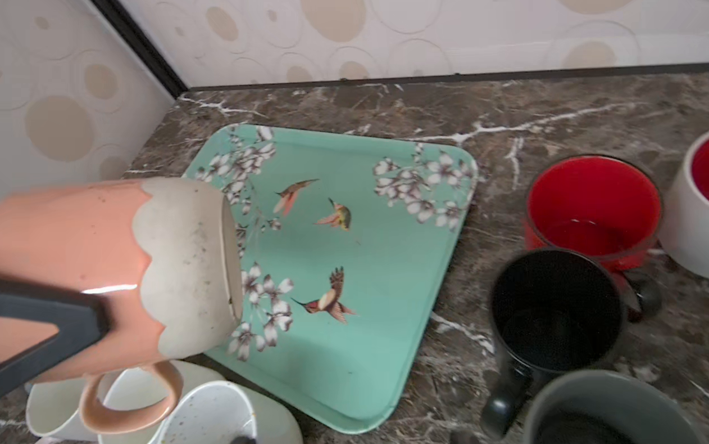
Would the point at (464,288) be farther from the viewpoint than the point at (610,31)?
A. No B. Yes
A.
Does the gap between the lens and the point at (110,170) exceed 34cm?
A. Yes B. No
A.
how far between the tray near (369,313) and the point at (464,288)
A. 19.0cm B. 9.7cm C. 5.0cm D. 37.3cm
B.
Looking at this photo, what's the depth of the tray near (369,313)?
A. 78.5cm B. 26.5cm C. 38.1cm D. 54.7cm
C.
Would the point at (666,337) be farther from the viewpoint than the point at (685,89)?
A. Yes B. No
B.
